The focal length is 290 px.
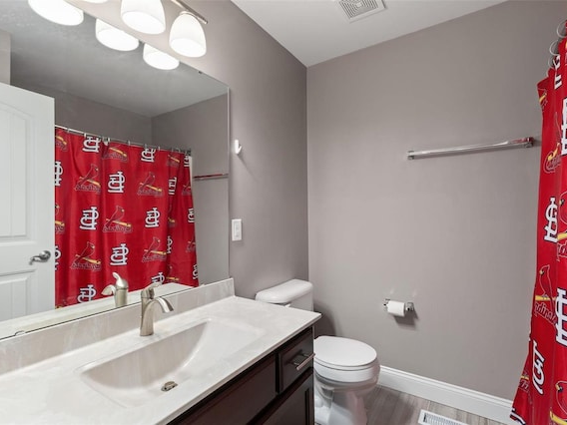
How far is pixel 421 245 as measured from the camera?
1924mm

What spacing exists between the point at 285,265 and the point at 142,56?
1.46 metres

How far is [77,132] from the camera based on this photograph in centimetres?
102

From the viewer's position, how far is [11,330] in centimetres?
85

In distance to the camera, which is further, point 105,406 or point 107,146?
point 107,146

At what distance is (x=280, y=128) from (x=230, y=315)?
1.30 metres

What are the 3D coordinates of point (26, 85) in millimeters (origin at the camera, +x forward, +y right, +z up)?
(901, -781, 387)

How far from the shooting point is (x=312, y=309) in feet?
7.37

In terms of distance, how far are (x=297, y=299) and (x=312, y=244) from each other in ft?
1.89

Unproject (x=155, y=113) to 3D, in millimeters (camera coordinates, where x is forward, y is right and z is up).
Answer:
(1275, -553, 429)

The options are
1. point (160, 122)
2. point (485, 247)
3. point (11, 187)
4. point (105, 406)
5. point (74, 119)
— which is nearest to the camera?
point (105, 406)

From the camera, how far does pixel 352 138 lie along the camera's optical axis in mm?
2174

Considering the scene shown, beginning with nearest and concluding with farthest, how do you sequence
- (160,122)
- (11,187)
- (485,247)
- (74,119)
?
1. (11,187)
2. (74,119)
3. (160,122)
4. (485,247)

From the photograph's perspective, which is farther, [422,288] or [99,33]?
[422,288]

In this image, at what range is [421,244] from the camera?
6.31 feet

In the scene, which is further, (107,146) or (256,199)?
(256,199)

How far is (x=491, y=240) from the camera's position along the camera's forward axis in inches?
67.8

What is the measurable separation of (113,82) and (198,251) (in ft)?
2.63

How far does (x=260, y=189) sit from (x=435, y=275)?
4.13 feet

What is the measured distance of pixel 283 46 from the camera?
208cm

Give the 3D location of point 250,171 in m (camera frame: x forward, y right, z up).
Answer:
(1.77, -0.20, 0.25)

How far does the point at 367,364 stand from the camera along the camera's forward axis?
1516 mm

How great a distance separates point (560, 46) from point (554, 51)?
0.82 ft
